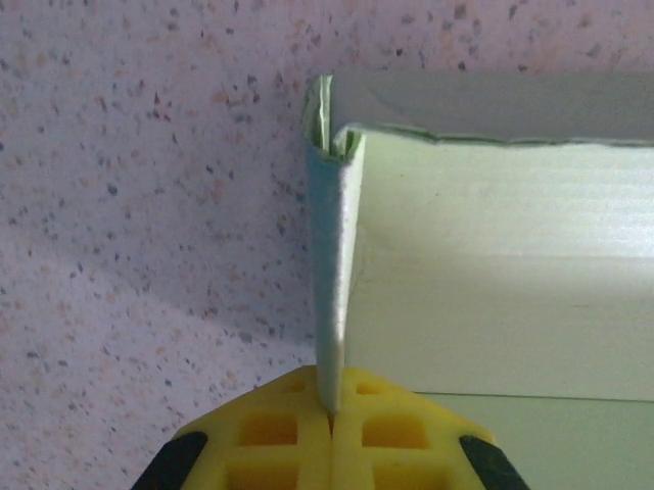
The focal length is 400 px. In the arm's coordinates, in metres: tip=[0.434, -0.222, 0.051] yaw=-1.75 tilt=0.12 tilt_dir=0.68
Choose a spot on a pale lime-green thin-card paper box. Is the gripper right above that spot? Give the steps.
Pale lime-green thin-card paper box: pixel (482, 203)
Where the gripper would land: (341, 326)
Gap right in the image ≈ 0.033 m
Gap up in the image ≈ 0.040 m
Image right, in the arm's axes = (cos(yaw), sin(yaw)) = (cos(-1.75), sin(-1.75)) = (-0.178, -0.984)
Image up, in the arm's axes = (-sin(yaw), cos(yaw)) = (0.984, -0.178)
Move = gap right · image right + gap up · image up = 0.033 · (-0.178, -0.984) + 0.040 · (0.984, -0.178) = (0.033, -0.040) m
New position = tip + move = (0.434, -0.222) + (0.033, -0.040) = (0.467, -0.262) m
Distance to move = √(0.033² + (-0.040)²) = 0.052 m
Lined up (within 0.02 m)? 0.052 ≥ 0.02, so no
